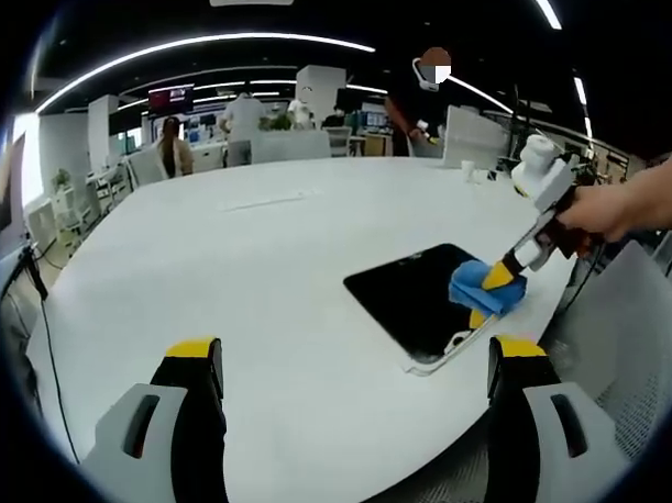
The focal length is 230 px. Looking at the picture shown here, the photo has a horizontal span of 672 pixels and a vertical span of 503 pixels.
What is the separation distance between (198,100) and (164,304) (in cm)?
721.7

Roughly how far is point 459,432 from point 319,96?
6.66 metres

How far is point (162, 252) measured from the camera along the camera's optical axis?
1.233 ft

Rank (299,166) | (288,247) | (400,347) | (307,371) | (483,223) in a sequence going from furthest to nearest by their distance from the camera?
(299,166), (483,223), (288,247), (400,347), (307,371)

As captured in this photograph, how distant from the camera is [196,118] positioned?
16.209 ft

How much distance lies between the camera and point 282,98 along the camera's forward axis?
5.46 m

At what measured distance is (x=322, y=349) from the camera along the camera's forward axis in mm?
222

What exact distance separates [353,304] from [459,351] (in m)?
0.14

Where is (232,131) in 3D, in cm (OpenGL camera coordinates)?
(-121.7, 136.9, -224.2)

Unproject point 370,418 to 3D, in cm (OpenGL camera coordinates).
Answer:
(2.6, -14.0, -15.6)

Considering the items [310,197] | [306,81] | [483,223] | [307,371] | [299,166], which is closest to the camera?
[307,371]

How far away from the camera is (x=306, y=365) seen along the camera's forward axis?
205mm

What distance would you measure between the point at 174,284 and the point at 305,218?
31.4cm

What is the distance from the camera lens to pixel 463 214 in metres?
0.56

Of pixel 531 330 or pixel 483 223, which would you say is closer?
pixel 531 330

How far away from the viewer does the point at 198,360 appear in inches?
3.28

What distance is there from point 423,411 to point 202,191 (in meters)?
0.89

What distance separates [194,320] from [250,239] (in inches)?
8.21

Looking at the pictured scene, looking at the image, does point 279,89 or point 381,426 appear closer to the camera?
point 381,426

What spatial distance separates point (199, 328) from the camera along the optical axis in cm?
23.1

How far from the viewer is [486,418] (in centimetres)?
13.5

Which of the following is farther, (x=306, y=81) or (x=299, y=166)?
(x=306, y=81)

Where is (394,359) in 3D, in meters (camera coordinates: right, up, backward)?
(0.056, -0.108, -0.209)
